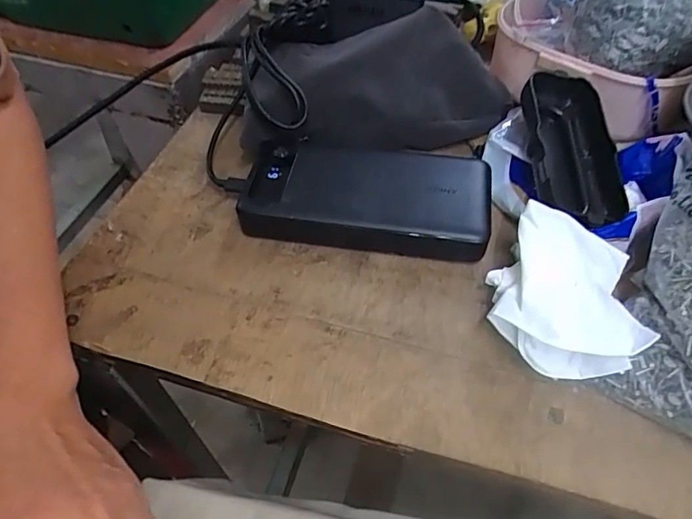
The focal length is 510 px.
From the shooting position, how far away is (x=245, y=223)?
321 mm

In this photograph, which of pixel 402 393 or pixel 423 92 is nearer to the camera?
pixel 402 393

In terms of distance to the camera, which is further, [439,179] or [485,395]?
[439,179]

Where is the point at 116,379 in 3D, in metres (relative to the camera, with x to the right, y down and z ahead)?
(-0.140, 0.073, 0.309)

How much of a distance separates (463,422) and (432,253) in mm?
102

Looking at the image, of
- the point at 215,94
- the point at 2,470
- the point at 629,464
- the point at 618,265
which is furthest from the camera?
the point at 215,94

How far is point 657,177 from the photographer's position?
0.305 metres

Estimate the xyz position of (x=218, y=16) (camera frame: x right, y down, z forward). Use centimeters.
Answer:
(-14.5, -27.6, 57.5)

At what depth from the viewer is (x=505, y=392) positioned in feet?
0.868

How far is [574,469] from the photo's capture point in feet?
0.784

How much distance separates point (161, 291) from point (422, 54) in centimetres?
23.6

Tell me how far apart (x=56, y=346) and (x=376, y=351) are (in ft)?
0.549

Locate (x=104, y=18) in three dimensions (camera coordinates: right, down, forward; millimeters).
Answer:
(-248, -248, 519)

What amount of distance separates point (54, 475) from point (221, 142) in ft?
0.796

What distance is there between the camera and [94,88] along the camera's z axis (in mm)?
561

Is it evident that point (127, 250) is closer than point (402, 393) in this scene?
No

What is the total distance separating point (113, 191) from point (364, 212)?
1.228 m

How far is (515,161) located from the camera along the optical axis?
343 mm

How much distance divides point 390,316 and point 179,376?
0.395 feet

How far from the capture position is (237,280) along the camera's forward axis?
1.001 ft

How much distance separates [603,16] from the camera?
338mm

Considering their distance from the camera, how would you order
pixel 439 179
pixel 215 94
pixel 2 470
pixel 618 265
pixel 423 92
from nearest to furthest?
pixel 2 470 < pixel 618 265 < pixel 439 179 < pixel 423 92 < pixel 215 94

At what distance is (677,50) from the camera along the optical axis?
1.097 feet
